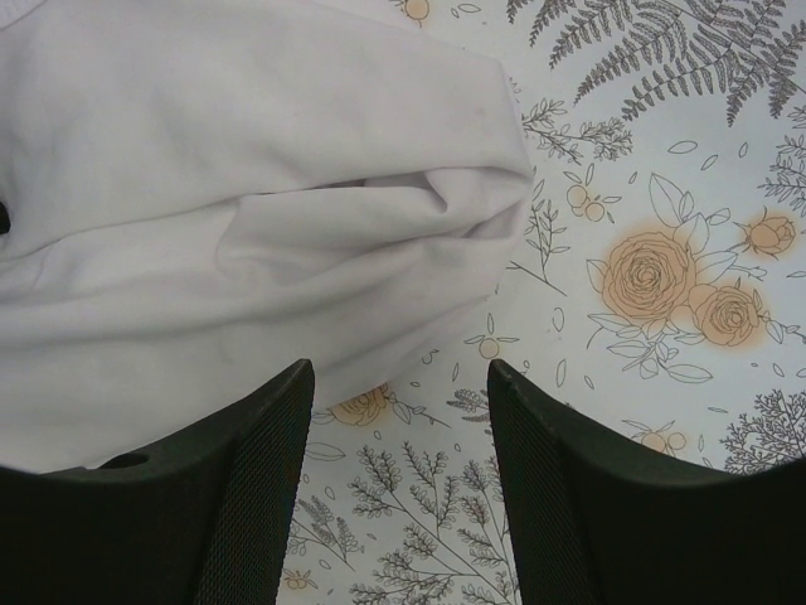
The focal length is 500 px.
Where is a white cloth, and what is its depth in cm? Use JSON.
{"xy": [185, 255], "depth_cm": 19.1}
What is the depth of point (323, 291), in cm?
18.9
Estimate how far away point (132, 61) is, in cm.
18.2
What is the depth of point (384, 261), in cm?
19.0
